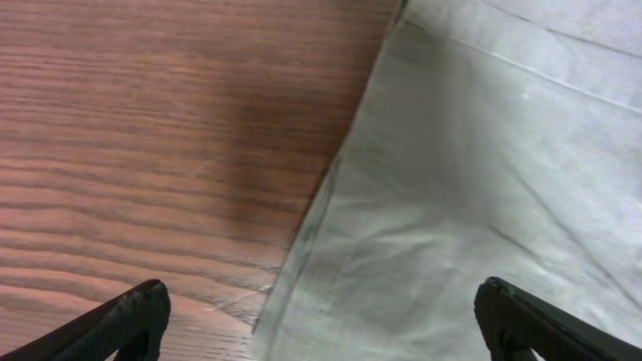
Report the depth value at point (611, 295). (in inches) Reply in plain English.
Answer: Its depth is about 6.3 inches.
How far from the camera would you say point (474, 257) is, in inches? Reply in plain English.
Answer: Looks like 6.5 inches.
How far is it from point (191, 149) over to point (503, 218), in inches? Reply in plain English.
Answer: The distance is about 6.5 inches.
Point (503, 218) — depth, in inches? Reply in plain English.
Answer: 6.5 inches.
